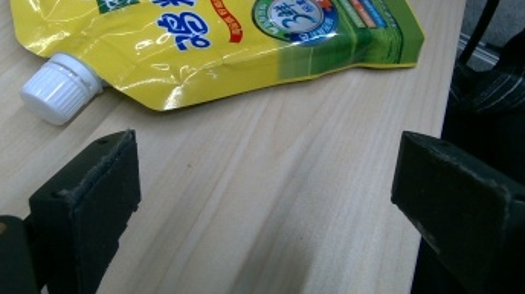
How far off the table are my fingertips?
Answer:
3.0 centimeters
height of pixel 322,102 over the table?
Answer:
0.0 centimeters
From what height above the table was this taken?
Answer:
13.0 centimeters
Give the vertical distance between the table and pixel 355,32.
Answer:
2.0 centimeters
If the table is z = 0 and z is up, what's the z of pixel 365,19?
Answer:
2.0 centimeters
